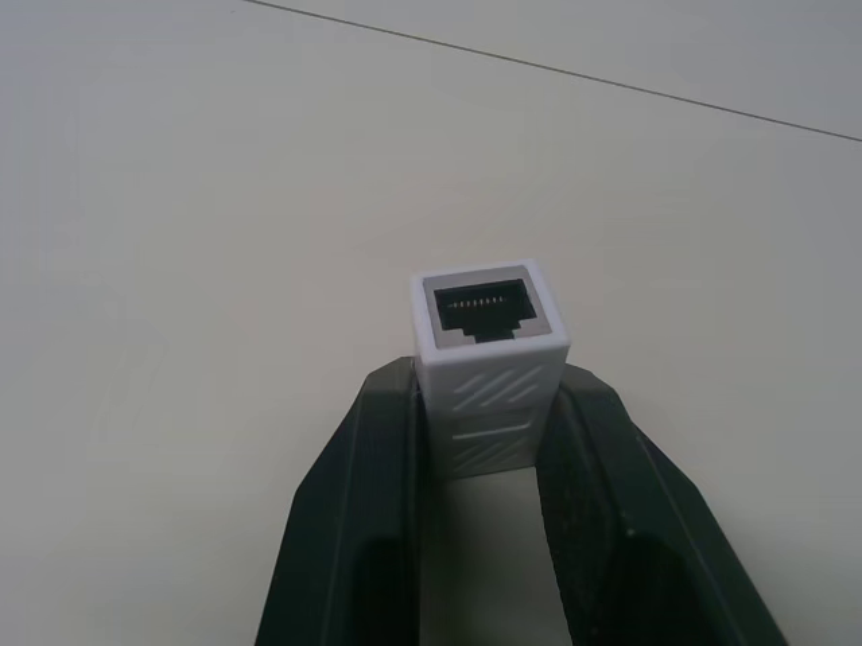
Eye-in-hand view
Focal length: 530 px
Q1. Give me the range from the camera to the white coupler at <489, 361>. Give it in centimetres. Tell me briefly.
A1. Measured from the camera, the white coupler at <489, 361> is 7.1 centimetres away.

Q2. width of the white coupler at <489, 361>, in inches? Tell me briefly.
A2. The real width of the white coupler at <489, 361> is roughly 0.8 inches.

